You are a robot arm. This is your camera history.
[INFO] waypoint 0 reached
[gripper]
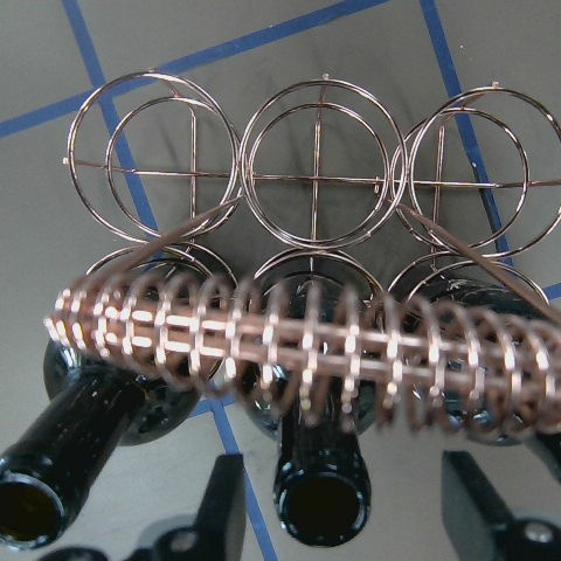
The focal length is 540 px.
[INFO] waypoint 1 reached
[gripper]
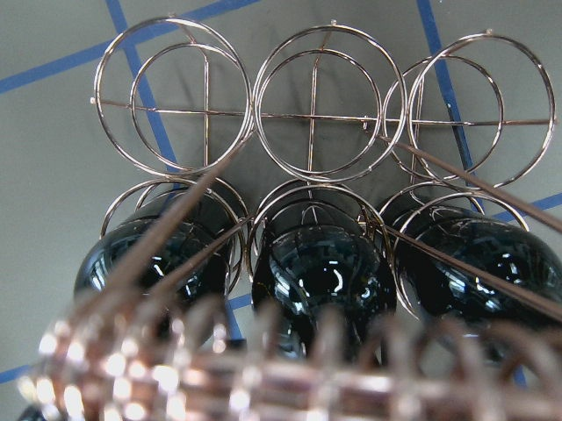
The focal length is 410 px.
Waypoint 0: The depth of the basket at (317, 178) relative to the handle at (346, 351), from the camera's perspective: farther.
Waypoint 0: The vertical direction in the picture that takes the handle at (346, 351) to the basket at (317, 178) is up.
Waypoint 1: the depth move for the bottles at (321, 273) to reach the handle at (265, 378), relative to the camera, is closer
